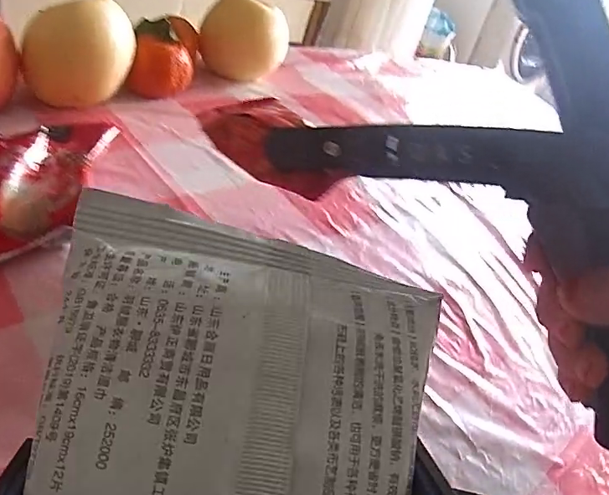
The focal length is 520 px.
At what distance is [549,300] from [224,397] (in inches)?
6.09

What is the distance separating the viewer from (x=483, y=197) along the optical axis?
0.414m

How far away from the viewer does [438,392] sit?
22.4 centimetres

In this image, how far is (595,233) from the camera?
161 mm

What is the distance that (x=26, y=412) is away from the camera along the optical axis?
5.90 inches

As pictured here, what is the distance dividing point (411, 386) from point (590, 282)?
0.350 ft

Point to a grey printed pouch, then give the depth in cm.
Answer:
[224, 493], 8.1 cm

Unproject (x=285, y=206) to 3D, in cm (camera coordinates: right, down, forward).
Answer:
(-1.1, -2.4, 29.8)

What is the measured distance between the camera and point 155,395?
88 mm

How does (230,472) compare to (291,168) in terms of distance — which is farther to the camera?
(291,168)

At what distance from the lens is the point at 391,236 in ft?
1.024

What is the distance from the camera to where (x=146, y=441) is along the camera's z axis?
8.3 cm

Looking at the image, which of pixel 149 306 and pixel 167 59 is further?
pixel 167 59

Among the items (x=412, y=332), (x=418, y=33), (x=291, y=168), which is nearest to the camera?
(x=412, y=332)

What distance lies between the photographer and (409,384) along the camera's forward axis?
4.04 inches

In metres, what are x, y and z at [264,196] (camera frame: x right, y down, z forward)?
(-0.023, -0.030, 0.301)

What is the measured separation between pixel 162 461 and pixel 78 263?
4.5 centimetres

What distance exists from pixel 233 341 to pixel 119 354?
0.072 feet
